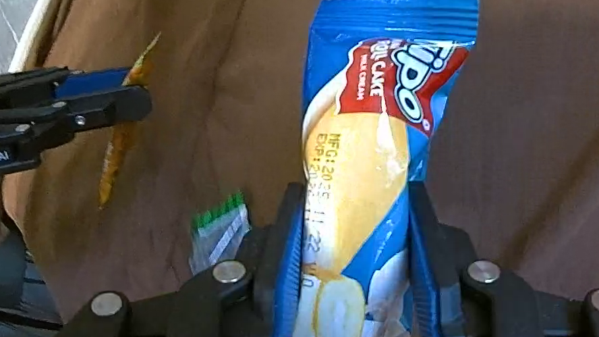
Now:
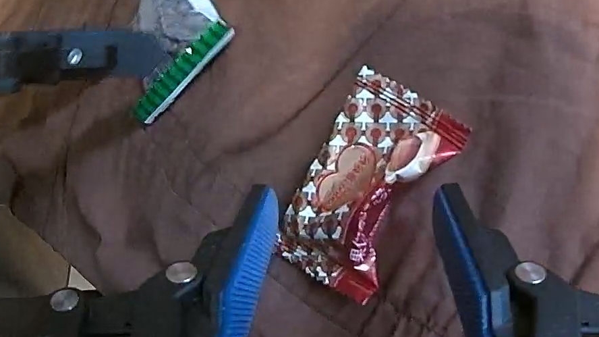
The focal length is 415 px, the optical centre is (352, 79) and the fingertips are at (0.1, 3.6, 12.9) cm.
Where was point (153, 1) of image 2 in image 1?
[205, 259]
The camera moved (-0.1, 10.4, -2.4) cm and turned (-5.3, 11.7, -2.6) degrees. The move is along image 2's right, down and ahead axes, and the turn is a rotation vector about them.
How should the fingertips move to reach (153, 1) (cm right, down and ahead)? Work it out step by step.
In image 1: (205, 259)
Lens distortion: too large to triangulate
Depth by eye ≈ 18.8 cm
Right of the camera ≈ -9.9 cm
Down from the camera ≈ -3.9 cm
From the fingertips = (right, down, depth) − fingertips = (-9.9, -3.9, 18.8) − (0.1, 3.6, 12.9) = (-10.0, -7.5, 5.9) cm
Is that point where the fingertips would close? no
